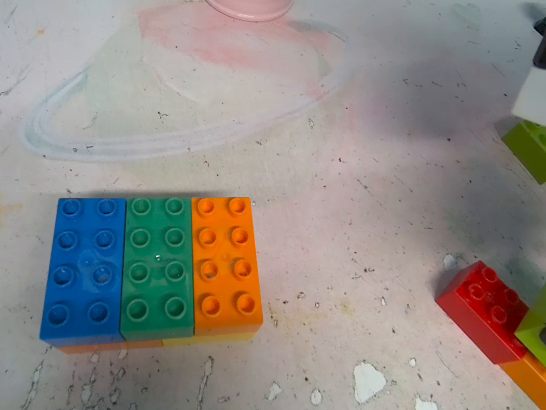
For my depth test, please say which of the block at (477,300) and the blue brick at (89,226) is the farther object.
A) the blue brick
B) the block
B
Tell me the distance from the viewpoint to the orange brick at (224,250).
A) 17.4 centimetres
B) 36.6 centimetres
A
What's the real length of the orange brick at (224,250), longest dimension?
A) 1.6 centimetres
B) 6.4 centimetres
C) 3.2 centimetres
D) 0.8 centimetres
B
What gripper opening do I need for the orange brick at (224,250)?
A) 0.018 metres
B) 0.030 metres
B
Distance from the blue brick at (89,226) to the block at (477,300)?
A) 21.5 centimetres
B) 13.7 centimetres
A
